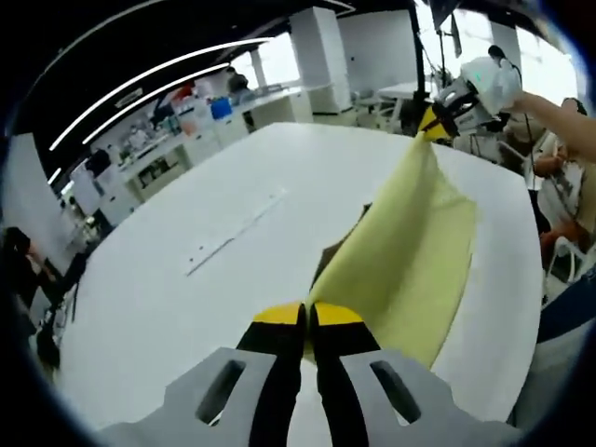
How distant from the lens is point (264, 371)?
52mm

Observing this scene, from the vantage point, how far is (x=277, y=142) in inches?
29.41

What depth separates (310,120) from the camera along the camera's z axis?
299.8 centimetres

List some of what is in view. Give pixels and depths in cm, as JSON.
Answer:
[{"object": "white table", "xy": [168, 278], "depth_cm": 32.0}]

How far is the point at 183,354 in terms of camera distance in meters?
0.20

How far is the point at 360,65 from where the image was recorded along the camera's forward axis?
3.22 meters

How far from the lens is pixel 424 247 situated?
241 millimetres

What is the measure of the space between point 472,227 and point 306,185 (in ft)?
1.20

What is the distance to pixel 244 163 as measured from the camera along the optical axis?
2.136ft

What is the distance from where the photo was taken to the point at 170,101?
3.89m

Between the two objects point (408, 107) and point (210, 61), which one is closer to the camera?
point (408, 107)

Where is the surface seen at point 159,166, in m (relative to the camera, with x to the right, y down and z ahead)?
(-3.320, -1.207, 3.483)

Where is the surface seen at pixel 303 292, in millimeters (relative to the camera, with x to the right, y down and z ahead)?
(-3, 101, 260)

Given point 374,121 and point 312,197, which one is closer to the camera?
point 312,197

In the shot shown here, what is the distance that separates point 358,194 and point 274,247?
200 mm

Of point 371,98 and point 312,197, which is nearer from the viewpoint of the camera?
point 312,197

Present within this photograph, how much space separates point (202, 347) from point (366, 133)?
2.492 feet

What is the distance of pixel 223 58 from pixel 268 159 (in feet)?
20.90
